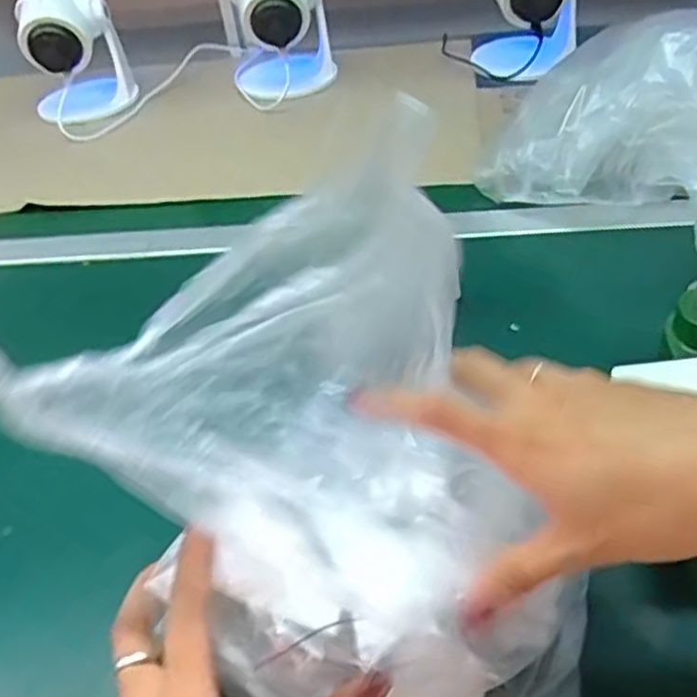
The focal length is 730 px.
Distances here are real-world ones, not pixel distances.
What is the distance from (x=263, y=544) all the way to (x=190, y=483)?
3.8 centimetres

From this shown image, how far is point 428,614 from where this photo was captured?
0.957ft

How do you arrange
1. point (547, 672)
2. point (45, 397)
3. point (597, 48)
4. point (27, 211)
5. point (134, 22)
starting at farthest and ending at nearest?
point (134, 22) → point (27, 211) → point (597, 48) → point (547, 672) → point (45, 397)

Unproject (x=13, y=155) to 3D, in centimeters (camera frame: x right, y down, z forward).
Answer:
(-43.5, -25.0, 96.8)

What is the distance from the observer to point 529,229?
604mm

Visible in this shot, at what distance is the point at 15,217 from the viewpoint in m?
0.725

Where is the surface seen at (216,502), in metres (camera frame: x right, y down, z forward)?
(-0.052, 0.061, 0.290)

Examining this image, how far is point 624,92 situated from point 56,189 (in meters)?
0.738

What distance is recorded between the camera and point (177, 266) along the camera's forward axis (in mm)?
646

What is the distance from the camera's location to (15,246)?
0.692 m

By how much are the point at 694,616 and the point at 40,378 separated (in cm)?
31.2

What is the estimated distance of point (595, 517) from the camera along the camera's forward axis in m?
0.267

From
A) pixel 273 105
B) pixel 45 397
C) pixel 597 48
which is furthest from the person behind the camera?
pixel 273 105

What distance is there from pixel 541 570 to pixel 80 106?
803 millimetres

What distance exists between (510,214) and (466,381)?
320mm

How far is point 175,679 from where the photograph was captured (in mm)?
285

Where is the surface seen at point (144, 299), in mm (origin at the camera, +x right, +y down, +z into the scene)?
(-188, -45, 681)

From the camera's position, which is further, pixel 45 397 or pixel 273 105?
pixel 273 105

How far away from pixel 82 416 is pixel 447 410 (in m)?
0.144

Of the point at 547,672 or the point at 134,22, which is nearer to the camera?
the point at 547,672

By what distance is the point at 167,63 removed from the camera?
1644 millimetres

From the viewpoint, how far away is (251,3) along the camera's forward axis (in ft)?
2.692

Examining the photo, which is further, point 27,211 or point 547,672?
point 27,211
